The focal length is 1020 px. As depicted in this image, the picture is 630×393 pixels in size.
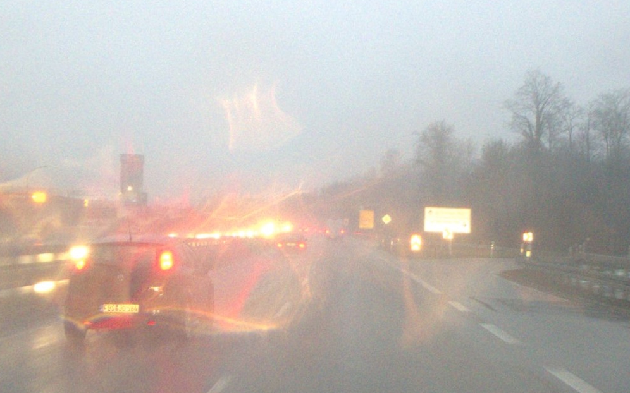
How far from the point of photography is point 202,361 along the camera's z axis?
12.3m

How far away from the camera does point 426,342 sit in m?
66.2

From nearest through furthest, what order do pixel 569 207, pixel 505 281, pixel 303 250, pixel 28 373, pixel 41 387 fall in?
pixel 41 387, pixel 28 373, pixel 303 250, pixel 505 281, pixel 569 207

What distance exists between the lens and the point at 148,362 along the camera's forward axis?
490 inches

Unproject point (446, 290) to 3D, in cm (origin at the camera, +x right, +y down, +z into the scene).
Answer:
(774, 530, 5979)

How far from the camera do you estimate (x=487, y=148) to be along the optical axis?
6620 centimetres

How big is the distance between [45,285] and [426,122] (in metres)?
55.5

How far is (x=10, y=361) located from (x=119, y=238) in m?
1.86

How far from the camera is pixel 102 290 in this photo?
12.6m

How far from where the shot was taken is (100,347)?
12494mm

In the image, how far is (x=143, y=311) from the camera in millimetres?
12637

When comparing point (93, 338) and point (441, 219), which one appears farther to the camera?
point (441, 219)

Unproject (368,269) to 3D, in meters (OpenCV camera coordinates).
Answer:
(3.17, 4.12, 60.21)

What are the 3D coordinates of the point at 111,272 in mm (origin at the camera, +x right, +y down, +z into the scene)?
(-2456, 882, 12562)

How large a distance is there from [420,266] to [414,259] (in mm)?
519

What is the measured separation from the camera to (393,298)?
66628 mm

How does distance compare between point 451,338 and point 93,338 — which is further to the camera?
point 451,338

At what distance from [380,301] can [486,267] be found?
7.88m

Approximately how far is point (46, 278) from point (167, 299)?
1464mm

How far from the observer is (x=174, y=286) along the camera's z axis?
500 inches

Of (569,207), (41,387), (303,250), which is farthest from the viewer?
(569,207)

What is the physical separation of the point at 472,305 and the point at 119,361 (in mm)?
55369

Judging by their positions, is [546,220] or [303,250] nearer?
[303,250]
